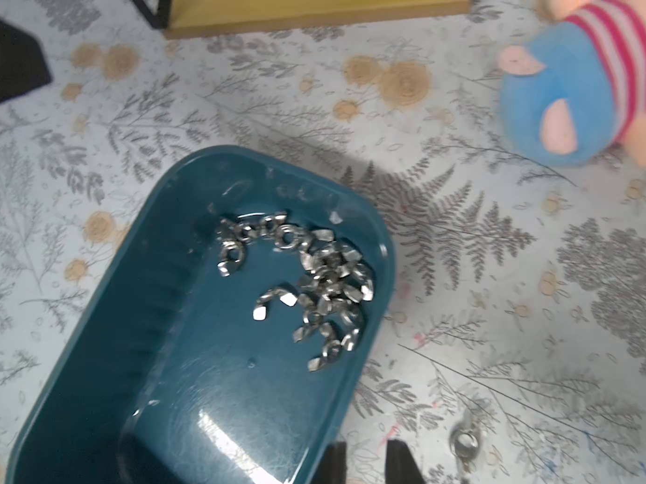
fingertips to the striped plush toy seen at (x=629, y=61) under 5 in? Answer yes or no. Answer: no
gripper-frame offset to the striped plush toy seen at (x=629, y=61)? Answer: right 5.9 in, up 4.4 in, forward 6.0 in
